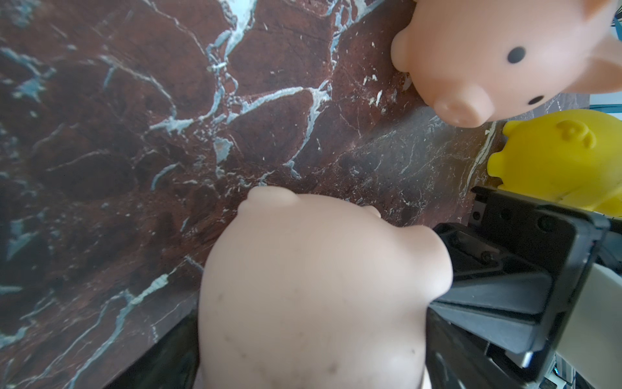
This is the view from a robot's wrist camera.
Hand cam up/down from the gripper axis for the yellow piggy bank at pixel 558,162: Up
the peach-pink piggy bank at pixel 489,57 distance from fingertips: 15.4 cm
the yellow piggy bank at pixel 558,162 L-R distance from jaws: Right 25.2 cm
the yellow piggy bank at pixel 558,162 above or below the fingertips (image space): Above
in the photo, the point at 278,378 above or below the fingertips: Below
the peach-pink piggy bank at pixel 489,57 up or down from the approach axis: Up
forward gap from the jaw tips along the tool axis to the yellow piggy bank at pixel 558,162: 14.8 cm
